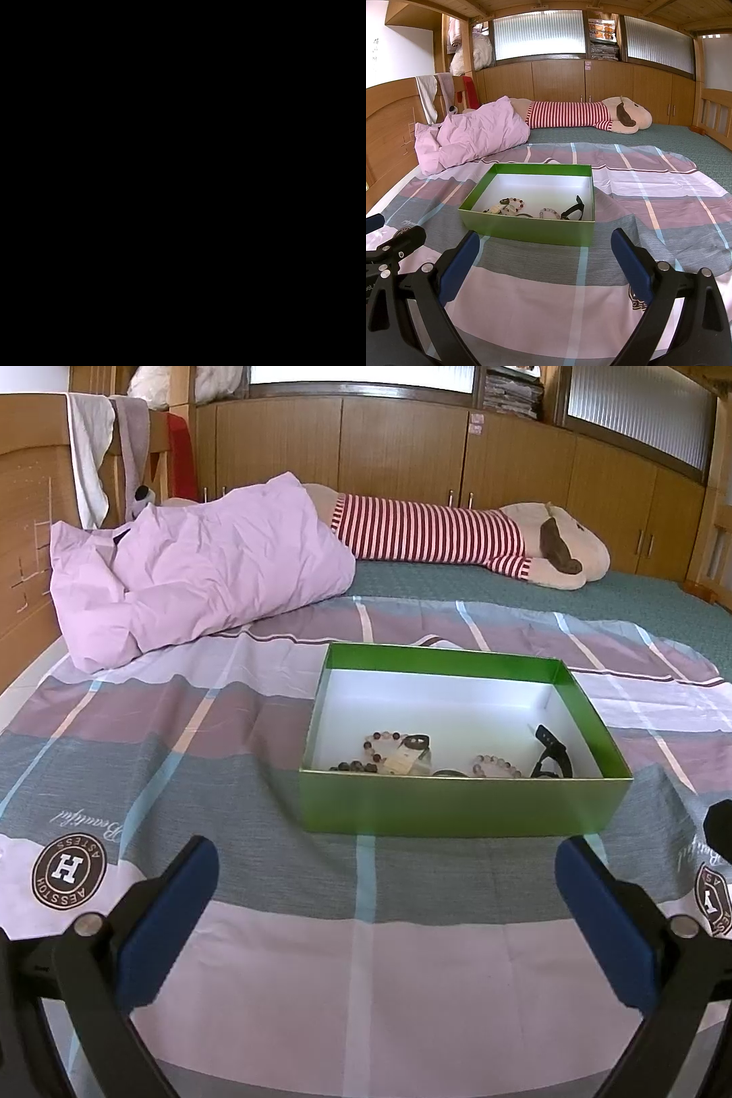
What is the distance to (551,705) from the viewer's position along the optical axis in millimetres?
455

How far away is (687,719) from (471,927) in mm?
491

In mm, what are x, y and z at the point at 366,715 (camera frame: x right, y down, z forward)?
(0, -19, 457)

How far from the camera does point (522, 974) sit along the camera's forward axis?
23.4 cm

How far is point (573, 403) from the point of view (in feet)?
3.024

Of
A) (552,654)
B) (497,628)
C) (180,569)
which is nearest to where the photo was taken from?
(180,569)

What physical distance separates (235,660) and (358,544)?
0.577 m

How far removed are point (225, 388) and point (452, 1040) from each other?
1458 millimetres

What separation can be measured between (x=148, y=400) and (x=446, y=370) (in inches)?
36.11

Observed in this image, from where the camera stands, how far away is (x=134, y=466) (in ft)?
2.127

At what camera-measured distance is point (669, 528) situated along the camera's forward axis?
1.131 meters

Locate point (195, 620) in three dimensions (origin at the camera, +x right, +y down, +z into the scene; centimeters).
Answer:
(-25.6, -16.3, 56.4)

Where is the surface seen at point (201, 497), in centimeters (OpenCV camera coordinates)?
(-51.8, -71.3, 105.7)

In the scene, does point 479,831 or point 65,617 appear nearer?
point 479,831

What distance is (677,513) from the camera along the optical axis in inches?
43.01

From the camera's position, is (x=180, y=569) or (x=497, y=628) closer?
(x=180, y=569)

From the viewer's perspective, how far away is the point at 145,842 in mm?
295

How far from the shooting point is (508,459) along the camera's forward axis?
103.2 centimetres

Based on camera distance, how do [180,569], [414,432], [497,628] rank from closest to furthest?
[180,569]
[497,628]
[414,432]

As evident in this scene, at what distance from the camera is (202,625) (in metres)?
0.576

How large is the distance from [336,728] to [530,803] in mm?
216

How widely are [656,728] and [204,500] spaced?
1.292 metres
